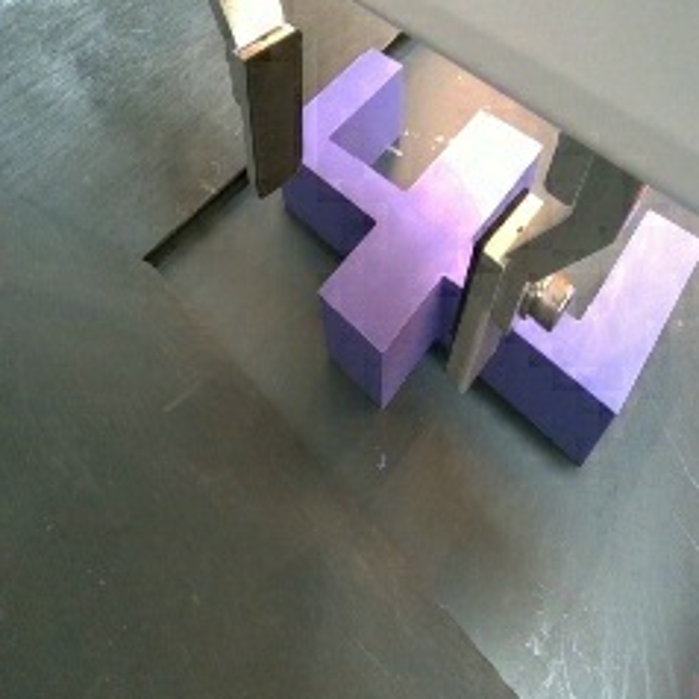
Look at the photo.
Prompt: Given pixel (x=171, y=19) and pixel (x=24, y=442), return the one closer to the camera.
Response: pixel (x=24, y=442)

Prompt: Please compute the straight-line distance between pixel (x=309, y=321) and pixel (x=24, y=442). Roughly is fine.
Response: 11 centimeters

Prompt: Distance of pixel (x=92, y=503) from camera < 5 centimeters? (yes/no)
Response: no

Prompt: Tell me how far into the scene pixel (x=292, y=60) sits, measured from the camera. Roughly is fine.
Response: 15 centimeters

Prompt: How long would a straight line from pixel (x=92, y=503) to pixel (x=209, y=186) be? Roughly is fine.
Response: 15 centimeters

